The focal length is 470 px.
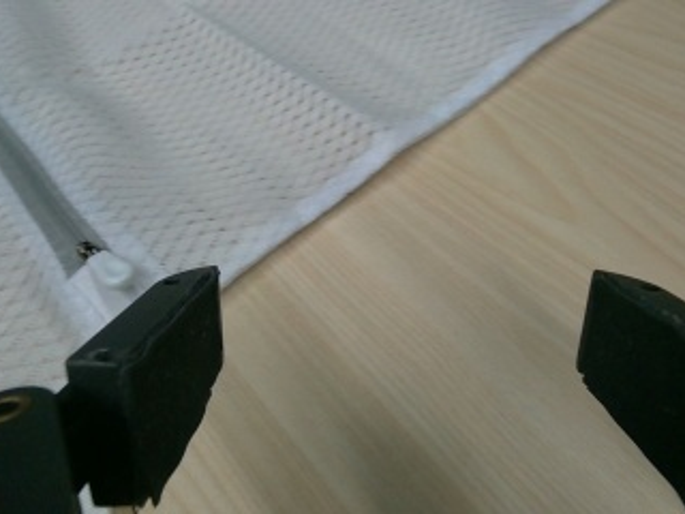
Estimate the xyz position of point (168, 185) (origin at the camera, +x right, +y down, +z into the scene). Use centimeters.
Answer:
(-7.0, -2.9, 18.9)

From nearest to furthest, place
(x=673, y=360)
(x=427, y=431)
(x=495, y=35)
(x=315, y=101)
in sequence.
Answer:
1. (x=673, y=360)
2. (x=427, y=431)
3. (x=315, y=101)
4. (x=495, y=35)

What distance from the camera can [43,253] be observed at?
176 mm

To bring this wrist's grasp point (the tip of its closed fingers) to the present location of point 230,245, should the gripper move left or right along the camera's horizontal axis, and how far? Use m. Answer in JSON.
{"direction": "left", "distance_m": 0.053}

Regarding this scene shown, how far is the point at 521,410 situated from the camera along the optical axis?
0.142 metres

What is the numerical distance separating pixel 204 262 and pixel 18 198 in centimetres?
8.6

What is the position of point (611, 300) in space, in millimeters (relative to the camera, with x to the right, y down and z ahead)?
(49, 8, 83)

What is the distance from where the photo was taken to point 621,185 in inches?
7.17

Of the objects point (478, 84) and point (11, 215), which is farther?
point (478, 84)

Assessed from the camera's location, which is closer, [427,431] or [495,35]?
[427,431]

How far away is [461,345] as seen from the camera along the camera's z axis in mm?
153

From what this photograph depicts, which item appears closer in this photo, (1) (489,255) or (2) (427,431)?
(2) (427,431)

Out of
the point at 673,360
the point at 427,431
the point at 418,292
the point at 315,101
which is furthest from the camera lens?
the point at 315,101

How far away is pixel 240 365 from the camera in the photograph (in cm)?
15.4

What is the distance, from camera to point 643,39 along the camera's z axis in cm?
22.5

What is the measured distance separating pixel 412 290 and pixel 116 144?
140 millimetres

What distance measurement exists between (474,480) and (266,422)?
0.064 meters

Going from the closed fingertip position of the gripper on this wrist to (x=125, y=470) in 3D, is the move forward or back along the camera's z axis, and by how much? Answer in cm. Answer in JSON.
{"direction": "back", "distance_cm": 4.7}

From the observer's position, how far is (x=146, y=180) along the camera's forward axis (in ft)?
0.625

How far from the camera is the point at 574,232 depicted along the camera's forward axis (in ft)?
0.565

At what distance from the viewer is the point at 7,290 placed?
169 mm

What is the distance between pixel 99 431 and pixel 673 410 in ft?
0.275

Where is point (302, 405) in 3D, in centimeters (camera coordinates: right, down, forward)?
(-1.2, 4.7, 14.7)

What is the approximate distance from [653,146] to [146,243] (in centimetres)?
20.9

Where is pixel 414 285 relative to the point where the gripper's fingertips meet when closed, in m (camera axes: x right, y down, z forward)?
(0.014, 0.004, 0.053)

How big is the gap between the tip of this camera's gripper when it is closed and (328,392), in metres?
0.054

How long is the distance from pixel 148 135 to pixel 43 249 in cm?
6.3
